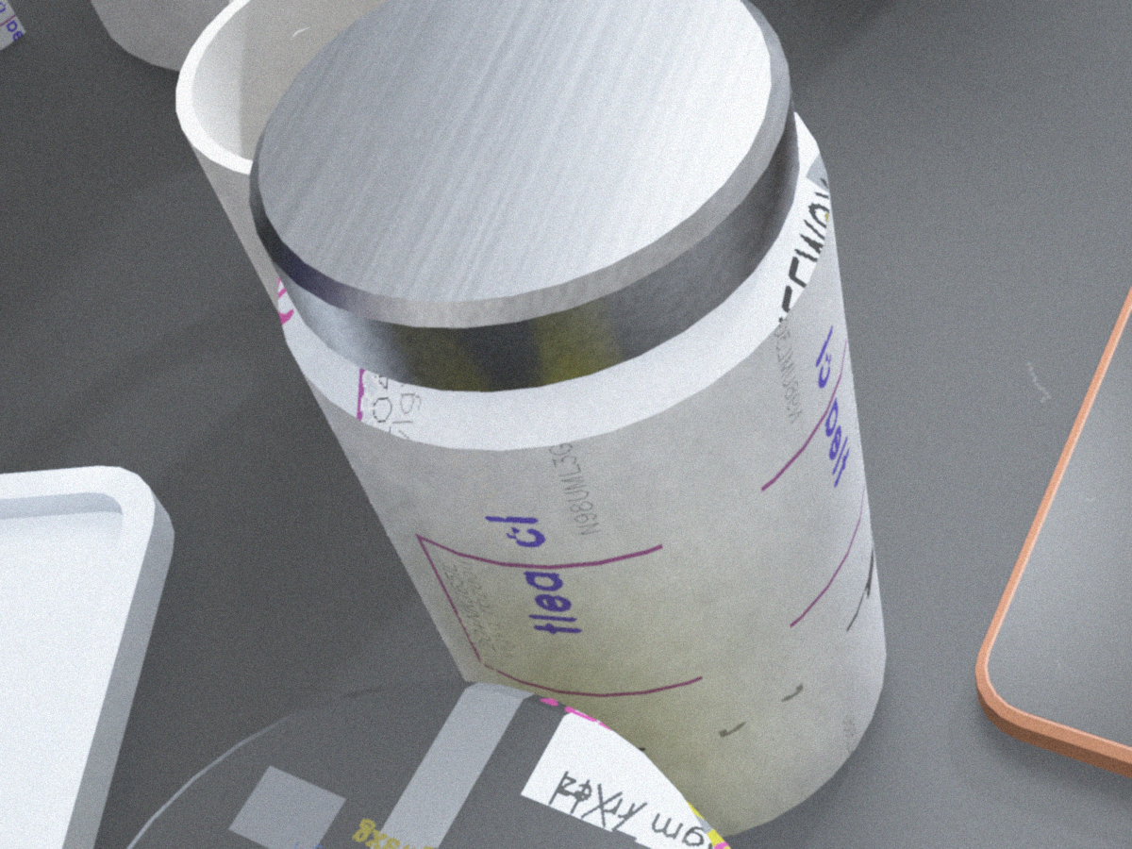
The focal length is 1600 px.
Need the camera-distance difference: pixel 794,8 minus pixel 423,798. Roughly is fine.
~23cm
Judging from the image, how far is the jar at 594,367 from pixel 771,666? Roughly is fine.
~7cm
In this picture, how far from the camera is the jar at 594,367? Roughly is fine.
~18cm
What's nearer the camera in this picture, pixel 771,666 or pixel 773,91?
pixel 773,91
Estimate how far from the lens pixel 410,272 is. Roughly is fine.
~18cm
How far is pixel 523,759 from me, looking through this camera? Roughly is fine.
~18cm
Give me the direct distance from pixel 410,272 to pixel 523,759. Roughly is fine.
~6cm
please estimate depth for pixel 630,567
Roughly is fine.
~20cm
